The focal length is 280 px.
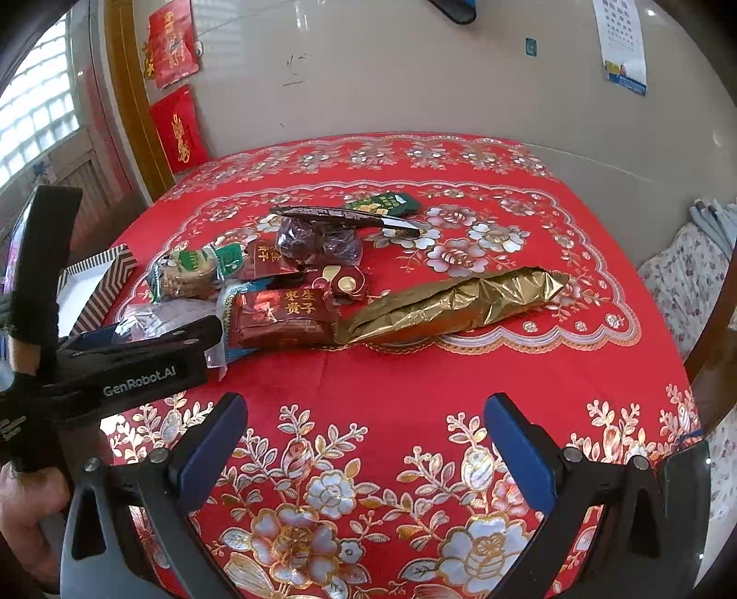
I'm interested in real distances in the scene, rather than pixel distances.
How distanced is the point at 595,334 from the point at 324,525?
0.239 metres

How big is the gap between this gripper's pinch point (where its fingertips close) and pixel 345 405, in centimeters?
4.6

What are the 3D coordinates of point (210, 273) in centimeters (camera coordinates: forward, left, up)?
(21.5, 13.2, 3.2)

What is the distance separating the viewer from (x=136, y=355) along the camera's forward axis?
0.090m

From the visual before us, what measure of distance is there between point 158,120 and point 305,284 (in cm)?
83.5

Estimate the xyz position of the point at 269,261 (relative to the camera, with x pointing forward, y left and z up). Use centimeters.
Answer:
(23.1, 8.2, 4.2)

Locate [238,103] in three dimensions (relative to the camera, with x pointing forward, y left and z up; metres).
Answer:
(0.521, 0.322, 0.525)

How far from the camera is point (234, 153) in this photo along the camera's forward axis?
0.620 metres

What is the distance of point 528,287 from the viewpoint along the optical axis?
0.618ft

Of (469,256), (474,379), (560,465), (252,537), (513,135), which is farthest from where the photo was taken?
(513,135)

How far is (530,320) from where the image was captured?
19.5 cm

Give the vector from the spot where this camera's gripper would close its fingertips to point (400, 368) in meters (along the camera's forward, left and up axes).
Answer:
(0.052, -0.021, -0.001)

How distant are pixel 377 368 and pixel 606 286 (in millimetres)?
243

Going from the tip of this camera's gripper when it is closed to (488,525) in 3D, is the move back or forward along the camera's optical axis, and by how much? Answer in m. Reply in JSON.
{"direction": "back", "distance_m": 0.021}

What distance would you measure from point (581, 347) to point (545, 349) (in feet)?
0.117

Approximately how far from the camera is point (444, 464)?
0.448ft

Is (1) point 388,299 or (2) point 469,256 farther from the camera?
(2) point 469,256

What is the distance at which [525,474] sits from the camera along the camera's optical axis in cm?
6.9

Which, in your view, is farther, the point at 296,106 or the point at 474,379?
the point at 296,106

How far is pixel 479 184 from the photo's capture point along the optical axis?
35.2 cm

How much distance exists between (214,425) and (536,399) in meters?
0.179

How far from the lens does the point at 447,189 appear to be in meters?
0.345

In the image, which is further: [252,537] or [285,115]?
[285,115]

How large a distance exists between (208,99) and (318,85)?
304mm

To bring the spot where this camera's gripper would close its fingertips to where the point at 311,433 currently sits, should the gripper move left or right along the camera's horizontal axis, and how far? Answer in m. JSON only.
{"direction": "left", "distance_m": 0.033}

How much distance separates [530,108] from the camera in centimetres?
46.1

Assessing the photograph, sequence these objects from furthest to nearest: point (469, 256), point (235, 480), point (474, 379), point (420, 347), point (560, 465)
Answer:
point (469, 256) > point (420, 347) > point (474, 379) > point (235, 480) > point (560, 465)
